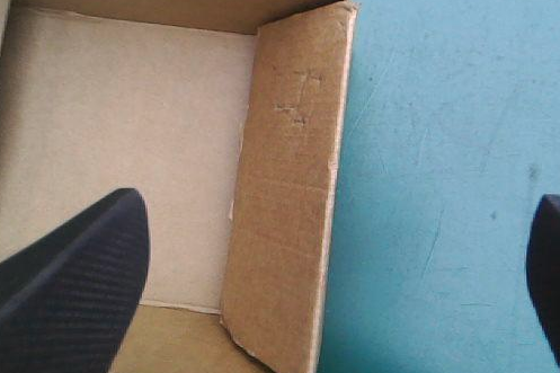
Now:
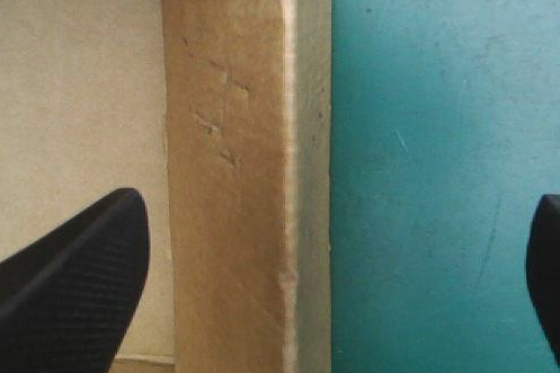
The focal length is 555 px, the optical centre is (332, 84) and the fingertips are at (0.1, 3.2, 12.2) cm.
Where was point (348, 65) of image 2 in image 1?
[354, 112]
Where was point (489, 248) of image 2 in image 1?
[435, 241]
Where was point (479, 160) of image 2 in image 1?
[431, 181]
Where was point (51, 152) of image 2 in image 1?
[150, 149]
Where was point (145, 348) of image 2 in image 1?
[190, 300]
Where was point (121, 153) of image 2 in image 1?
[198, 155]
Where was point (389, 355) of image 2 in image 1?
[362, 313]
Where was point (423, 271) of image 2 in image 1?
[389, 254]
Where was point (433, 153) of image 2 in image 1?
[403, 173]
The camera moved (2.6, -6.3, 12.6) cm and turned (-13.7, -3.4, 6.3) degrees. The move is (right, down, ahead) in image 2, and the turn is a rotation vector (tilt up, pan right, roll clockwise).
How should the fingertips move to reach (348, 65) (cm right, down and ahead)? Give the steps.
In image 1: (354, 112)
Lens distortion: small
With the camera's turn undone = (354, 112) rotated by (13.7, 3.4, -6.3) degrees = (383, -26)
Shift in y = -26 − 65 = -91 px
Pixels from centre = -26 − 84 = -110 px
Depth = (focal length × move down − pixels from centre × move ahead) ÷ shift = (555 × (-6.3) − (-110) × 12.6) ÷ (-91) = (-3496.5 − (-1386)) ÷ (-91) = -2110.5 ÷ (-91) = 23.2 cm
Right of the camera = (x − centre x) × depth ÷ focal length = (348 − 332) × 23.2 ÷ 555 = 0.7 cm
Down from the camera = (y − centre y) × depth ÷ focal length = (65 − 84) × 23.2 ÷ 555 = -0.8 cm
Offset = (right, down, depth) − fingertips = (0.7, -0.8, 23.2) − (0.1, 3.2, 12.2) = (0.6, -4.0, 11.0) cm
Would the fingertips close on that exact spot? no
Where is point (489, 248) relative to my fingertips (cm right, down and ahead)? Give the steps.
In image 1: (435, 241)
Lens distortion: small
With the camera's turn undone = (435, 241) rotated by (13.7, 3.4, -6.3) degrees = (474, 92)
Shift in y = 92 − 248 = -156 px
Pixels from centre = 92 − 84 = 8 px
Depth = (focal length × move down − pixels from centre × move ahead) ÷ shift = (555 × (-6.3) − 8 × 12.6) ÷ (-156) = (-3496.5 − 100.8) ÷ (-156) = -3597.3 ÷ (-156) = 23.1 cm
Right of the camera = (x − centre x) × depth ÷ focal length = (489 − 332) × 23.1 ÷ 555 = 6.5 cm
Down from the camera = (y − centre y) × depth ÷ focal length = (248 − 84) × 23.1 ÷ 555 = 6.8 cm
Offset = (right, down, depth) − fingertips = (6.5, 6.8, 23.1) − (0.1, 3.2, 12.2) = (6.4, 3.6, 10.9) cm
Would the fingertips close on that exact spot? no
